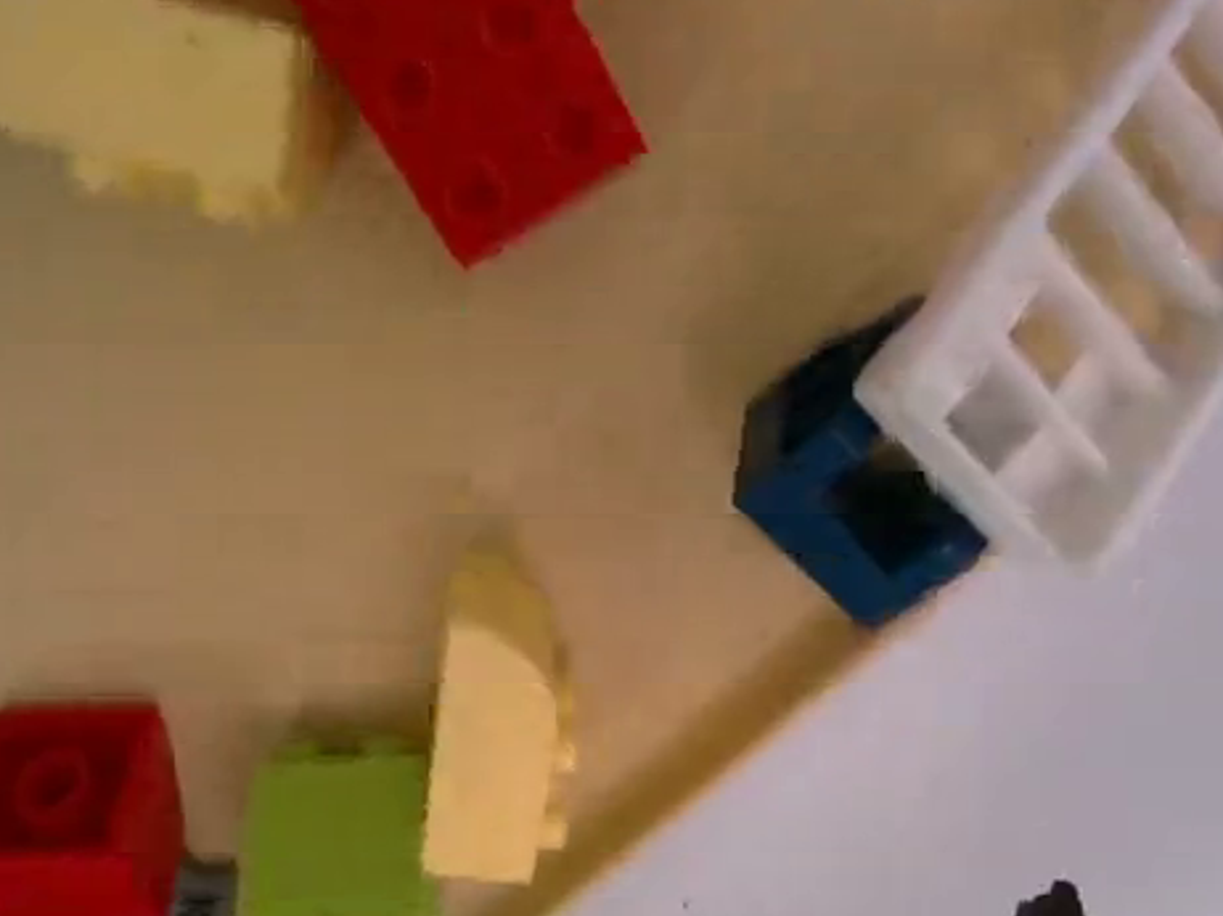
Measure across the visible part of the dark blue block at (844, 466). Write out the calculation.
Actual size ≈ 4.5 cm
Endpoints: (815, 356), (886, 622)
Size in the image = √((886 - 815)² + (622 - 356)²) = 275 px
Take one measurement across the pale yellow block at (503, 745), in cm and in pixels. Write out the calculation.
Actual size ≈ 5.5 cm
Endpoints: (491, 881), (520, 570)
Size in the image = √((520 - 491)² + (881 - 570)²) = 312 px
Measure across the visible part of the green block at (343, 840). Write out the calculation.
Actual size ≈ 3.1 cm
Endpoints: (244, 840), (419, 840)
Size in the image = 419 - 244 = 175 px
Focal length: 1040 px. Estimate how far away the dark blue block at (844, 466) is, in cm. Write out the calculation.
Depth = focal length · actual size / size in the image = 1040 · 4.5 / 275 = 17.0 cm
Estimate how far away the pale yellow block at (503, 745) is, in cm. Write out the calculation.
Depth = focal length · actual size / size in the image = 1040 · 5.5 / 312 = 18.3 cm
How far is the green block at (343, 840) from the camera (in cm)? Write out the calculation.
Depth = focal length · actual size / size in the image = 1040 · 3.1 / 175 = 18.4 cm
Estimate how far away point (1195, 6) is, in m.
0.136
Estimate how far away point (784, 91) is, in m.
0.160
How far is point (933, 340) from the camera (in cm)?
13.1
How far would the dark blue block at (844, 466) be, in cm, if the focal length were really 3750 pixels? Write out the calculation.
Depth = focal length · actual size / size in the image = 3750 · 4.5 / 275 = 61.4 cm
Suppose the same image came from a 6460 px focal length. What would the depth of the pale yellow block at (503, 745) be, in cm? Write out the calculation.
Depth = focal length · actual size / size in the image = 6460 · 5.5 / 312 = 113.9 cm
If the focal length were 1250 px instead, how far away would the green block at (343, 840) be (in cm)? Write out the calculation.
Depth = focal length · actual size / size in the image = 1250 · 3.1 / 175 = 22.1 cm
